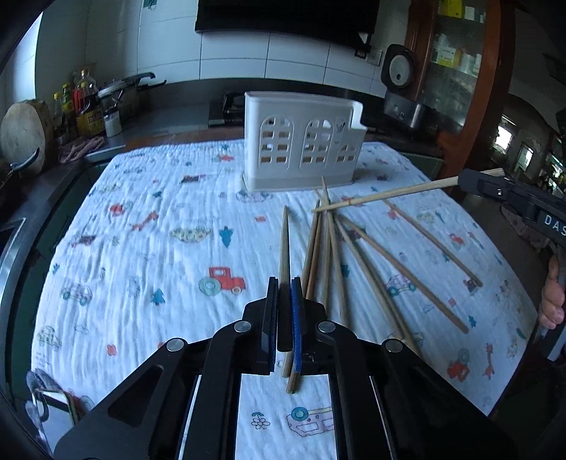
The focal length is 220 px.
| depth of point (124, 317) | 0.157 m |
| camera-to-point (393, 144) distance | 0.778 m |
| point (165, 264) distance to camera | 0.212 m |
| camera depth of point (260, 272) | 0.223 m |
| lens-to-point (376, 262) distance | 0.249 m |
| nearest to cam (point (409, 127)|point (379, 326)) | point (379, 326) |
